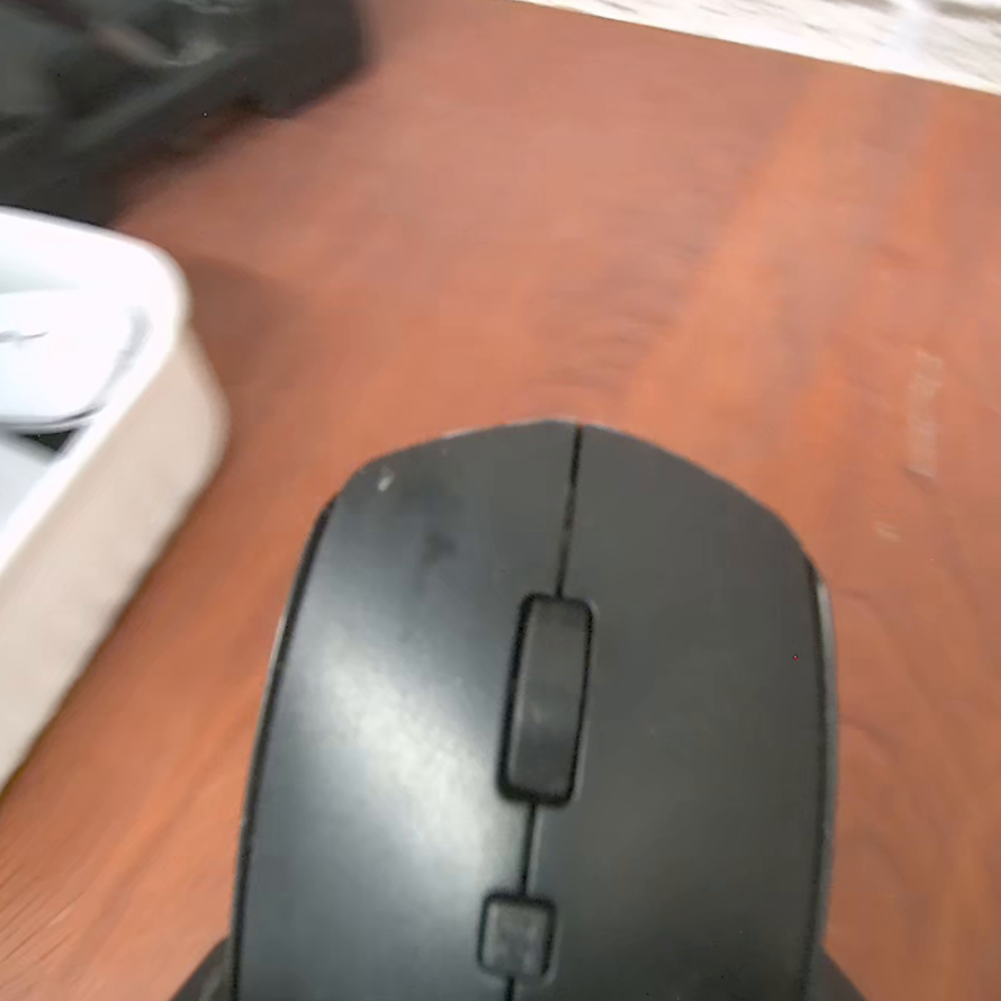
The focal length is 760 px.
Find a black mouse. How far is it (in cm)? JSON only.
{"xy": [535, 847], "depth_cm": 6.7}
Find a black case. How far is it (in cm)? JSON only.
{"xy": [25, 116], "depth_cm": 34.8}
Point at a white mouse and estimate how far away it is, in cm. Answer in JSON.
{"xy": [17, 359], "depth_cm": 28.7}
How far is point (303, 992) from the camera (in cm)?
6.9
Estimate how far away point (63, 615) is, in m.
0.251
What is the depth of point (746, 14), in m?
0.394
